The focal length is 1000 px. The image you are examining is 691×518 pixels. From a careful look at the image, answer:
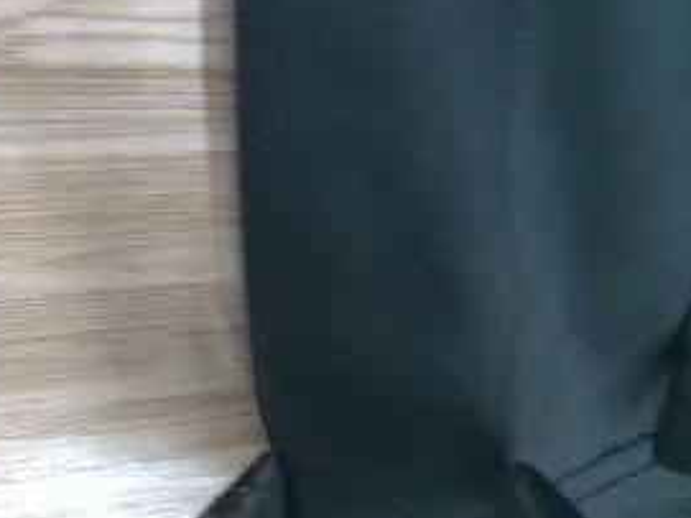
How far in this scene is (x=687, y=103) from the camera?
0.139 m

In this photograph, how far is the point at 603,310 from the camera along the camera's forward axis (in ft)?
0.495

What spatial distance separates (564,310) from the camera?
148mm

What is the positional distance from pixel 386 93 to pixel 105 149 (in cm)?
3.3

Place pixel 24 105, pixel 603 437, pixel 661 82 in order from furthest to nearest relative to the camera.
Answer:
pixel 603 437, pixel 661 82, pixel 24 105

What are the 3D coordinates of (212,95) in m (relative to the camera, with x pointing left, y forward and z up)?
(0.015, 0.120, 0.019)

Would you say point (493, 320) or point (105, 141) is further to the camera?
point (493, 320)

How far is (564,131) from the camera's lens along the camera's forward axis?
136mm

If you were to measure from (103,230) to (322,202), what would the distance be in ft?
0.087

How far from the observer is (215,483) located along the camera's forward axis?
0.145 metres

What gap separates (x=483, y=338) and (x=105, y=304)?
51 millimetres

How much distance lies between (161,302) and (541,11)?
2.37 inches

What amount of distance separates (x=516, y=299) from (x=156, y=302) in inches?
1.95

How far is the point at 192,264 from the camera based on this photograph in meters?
0.128

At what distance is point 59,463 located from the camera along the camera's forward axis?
0.135 m

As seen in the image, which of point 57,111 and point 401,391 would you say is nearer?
point 57,111

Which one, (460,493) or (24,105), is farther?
(460,493)

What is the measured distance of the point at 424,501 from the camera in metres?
0.149

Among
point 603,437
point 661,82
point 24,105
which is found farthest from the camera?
point 603,437

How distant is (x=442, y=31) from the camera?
0.122 m

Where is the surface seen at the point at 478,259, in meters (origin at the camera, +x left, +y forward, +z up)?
(-0.018, 0.135, 0.000)

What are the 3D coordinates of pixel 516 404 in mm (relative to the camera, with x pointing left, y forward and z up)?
(-26, 148, -22)
